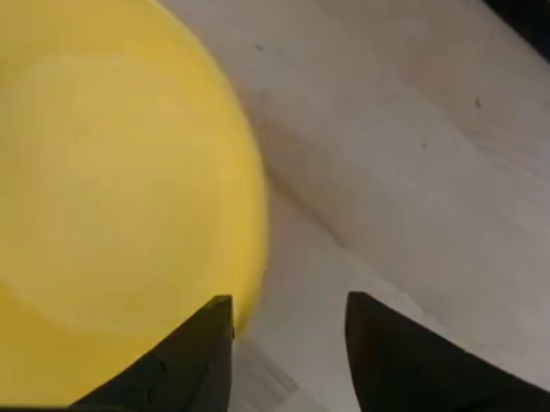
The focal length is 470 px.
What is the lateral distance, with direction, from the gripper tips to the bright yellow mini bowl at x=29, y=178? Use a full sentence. The lateral shift required before the jaws line up with the bright yellow mini bowl is 7.6 centimeters left.
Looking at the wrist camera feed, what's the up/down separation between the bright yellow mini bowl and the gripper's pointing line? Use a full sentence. Relative to where the jaws point in the wrist view, the bright yellow mini bowl is 2.2 centimeters up.
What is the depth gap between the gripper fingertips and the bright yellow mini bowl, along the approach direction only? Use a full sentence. Counting only the direction the gripper points, the bright yellow mini bowl is ahead of the jaw tips by 4.4 centimeters.
